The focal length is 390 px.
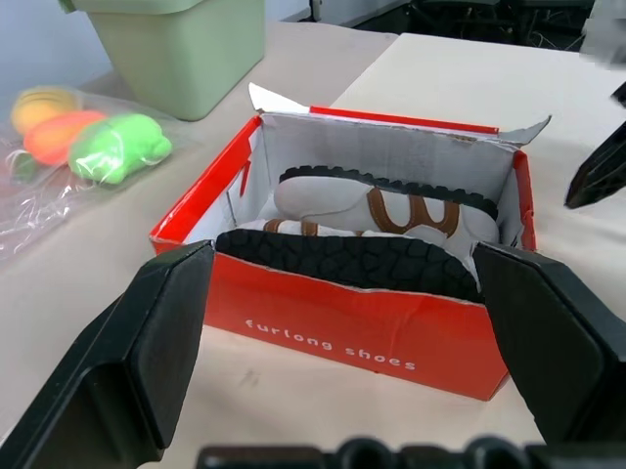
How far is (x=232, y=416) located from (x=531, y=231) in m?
0.193

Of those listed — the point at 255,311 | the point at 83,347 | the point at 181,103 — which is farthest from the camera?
the point at 181,103

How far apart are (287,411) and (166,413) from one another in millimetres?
160

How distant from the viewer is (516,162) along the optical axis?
25.1 centimetres

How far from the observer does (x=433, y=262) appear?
0.195 meters

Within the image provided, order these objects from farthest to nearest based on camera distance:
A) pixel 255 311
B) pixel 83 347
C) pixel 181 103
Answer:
pixel 181 103 → pixel 255 311 → pixel 83 347

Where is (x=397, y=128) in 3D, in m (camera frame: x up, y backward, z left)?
(0.078, -0.273, -0.063)

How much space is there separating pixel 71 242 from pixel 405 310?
28.8 cm

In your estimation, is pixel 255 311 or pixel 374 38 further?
pixel 374 38

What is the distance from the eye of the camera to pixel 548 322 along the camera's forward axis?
71 millimetres

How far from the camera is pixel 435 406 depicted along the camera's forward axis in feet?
0.693

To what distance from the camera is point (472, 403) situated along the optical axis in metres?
0.212

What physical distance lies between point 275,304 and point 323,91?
389mm

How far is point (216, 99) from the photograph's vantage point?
1.595 feet

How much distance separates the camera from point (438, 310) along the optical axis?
6.83 inches

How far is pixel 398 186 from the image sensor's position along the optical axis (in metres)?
0.266

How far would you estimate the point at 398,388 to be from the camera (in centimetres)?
22.1

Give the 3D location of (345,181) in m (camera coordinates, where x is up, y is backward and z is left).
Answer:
(0.039, -0.266, -0.025)

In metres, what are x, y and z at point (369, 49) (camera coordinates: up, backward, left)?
(0.311, -0.627, -0.098)

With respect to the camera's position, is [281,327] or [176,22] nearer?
[281,327]

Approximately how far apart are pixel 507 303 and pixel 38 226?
36.9 cm

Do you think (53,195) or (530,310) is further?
(53,195)

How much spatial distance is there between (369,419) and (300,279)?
9.0cm
